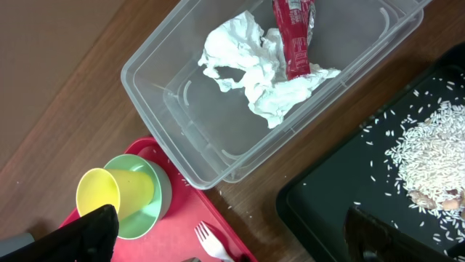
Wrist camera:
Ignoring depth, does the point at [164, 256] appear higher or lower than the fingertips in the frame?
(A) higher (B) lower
B
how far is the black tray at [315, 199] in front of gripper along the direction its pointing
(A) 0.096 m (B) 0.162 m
B
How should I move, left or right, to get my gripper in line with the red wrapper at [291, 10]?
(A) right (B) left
A
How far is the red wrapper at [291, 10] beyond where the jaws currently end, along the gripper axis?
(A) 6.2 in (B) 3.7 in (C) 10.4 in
C
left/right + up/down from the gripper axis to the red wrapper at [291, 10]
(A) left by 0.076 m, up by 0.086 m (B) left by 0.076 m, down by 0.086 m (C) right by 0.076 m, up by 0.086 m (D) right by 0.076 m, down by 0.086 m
C
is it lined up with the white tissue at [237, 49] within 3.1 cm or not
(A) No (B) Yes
A
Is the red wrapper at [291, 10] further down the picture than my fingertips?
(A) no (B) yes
A
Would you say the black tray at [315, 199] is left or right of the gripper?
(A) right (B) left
A
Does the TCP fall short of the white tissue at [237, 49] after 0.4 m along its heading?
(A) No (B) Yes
A
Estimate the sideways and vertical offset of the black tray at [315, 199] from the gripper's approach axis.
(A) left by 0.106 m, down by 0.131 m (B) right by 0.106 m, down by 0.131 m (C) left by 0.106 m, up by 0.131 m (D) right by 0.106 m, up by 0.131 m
B
